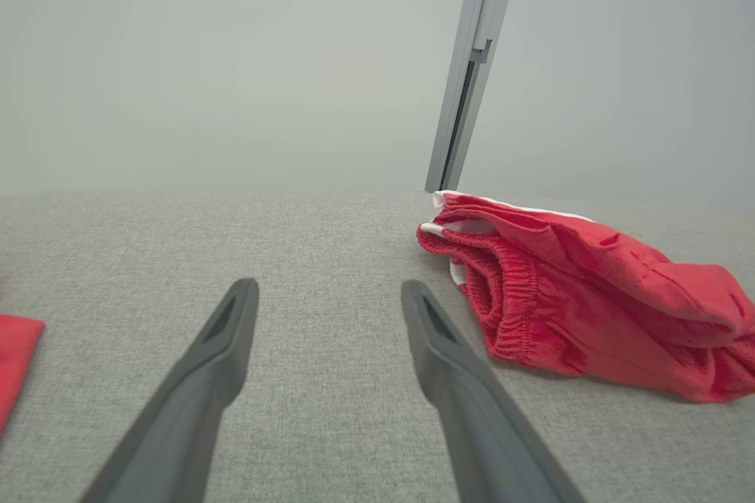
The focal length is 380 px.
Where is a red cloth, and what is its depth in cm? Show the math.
Pixel: (620, 315)
Opposite edges: (584, 373), (613, 229)
Size in pixels = sqrt((613 - 584)^2 + (373 - 229)^2) = 147 px
Actual size ≈ 7.6 cm
Depth = focal length * actual size / size in pixels = 380 * 7.6 / 147 = 19.6 cm
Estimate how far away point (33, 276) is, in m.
0.255
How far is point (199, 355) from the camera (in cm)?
7.7
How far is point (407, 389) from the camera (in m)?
0.193
